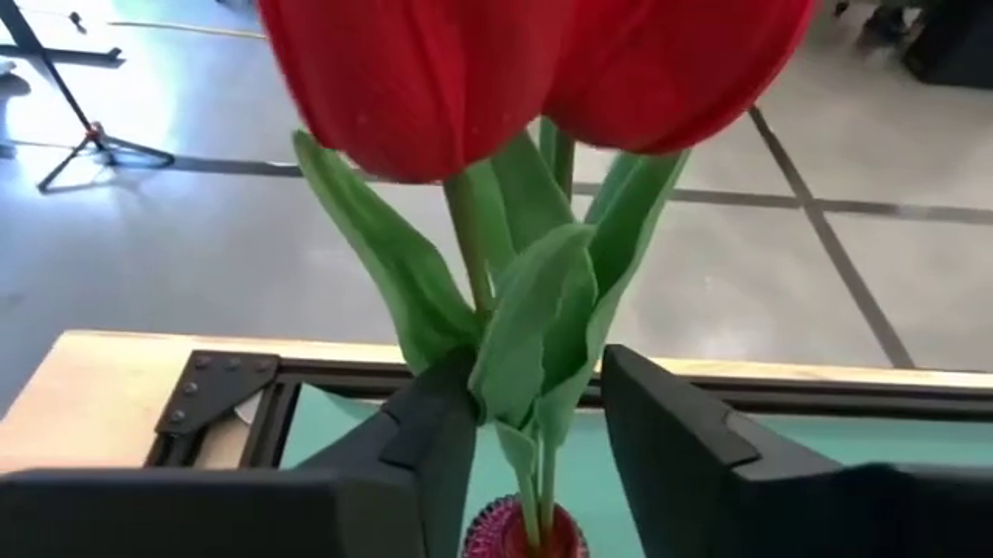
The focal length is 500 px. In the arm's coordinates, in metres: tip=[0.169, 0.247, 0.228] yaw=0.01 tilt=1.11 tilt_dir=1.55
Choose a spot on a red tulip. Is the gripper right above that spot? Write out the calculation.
Red tulip: at (419, 75)
Going straight down, the gripper lands at: (506, 530)
Gap right in the image ≈ -0.024 m
Gap up in the image ≈ 0.001 m
Image right, in the arm's axes = (cos(yaw), sin(yaw)) = (cos(0.01), sin(0.01)) = (1.000, 0.010)
Image up, in the arm's axes = (-sin(yaw), cos(yaw)) = (-0.010, 1.000)
Move = gap right × image right + gap up × image up = -0.024 × (1.000, 0.010) + 0.001 × (-0.010, 1.000) = (-0.024, 0.001) m
New position = tip + move = (0.169, 0.247) + (-0.024, 0.001) = (0.145, 0.248) m
Distance to move = √((-0.024)² + 0.001²) = 0.024 m
Lined up (within 0.02 m)? 0.024 ≥ 0.02, so no
